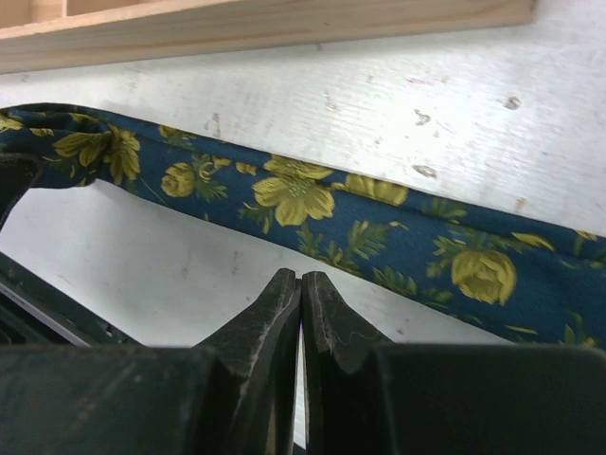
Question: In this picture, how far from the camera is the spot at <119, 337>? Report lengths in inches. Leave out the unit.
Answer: 11

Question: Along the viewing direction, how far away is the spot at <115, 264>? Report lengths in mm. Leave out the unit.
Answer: 275

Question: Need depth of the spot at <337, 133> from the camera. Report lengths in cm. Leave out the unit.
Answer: 20

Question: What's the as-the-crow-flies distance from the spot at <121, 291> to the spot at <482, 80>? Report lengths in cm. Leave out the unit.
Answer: 25

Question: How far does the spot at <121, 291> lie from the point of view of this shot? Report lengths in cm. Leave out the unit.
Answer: 27

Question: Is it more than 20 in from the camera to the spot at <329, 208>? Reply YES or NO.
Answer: NO

